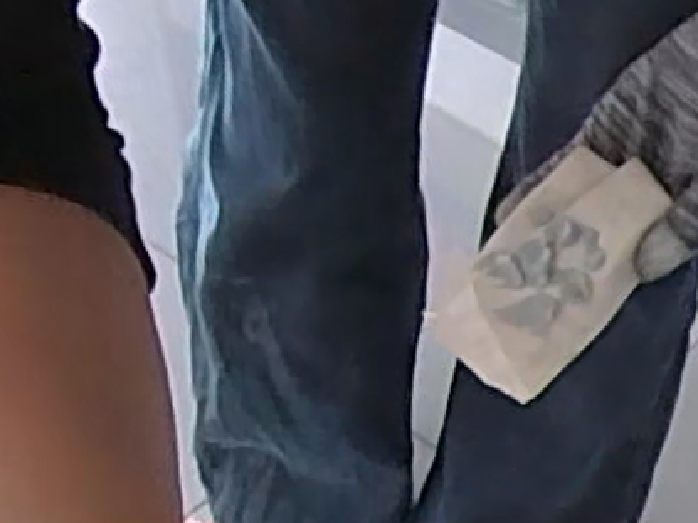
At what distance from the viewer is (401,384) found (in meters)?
0.78

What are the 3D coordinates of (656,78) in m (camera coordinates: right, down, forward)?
(0.145, -0.087, 0.532)

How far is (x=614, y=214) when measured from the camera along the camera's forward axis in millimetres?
532

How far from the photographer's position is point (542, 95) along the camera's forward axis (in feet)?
1.97

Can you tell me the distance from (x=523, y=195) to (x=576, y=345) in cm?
7.7

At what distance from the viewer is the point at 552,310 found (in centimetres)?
52.6

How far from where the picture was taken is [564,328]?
52.6 cm

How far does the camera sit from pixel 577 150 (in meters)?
0.55

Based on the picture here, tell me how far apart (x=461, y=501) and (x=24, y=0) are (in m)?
0.52

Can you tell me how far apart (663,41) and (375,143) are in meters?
0.17

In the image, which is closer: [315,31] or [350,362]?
[315,31]

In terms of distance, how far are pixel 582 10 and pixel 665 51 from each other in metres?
0.06

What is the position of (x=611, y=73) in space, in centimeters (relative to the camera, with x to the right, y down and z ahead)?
(12.9, -9.3, 56.0)

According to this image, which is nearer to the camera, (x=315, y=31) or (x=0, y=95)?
(x=0, y=95)

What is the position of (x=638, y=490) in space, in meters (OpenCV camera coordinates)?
(0.213, 0.169, 0.832)

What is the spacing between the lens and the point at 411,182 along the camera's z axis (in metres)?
0.69

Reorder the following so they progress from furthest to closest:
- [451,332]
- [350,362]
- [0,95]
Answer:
[350,362] → [451,332] → [0,95]

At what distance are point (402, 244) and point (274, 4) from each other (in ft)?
0.64

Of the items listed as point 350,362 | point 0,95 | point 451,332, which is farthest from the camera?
point 350,362

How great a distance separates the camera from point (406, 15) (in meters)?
0.60

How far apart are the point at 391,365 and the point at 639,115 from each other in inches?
11.37

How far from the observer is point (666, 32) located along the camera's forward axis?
53.4 cm
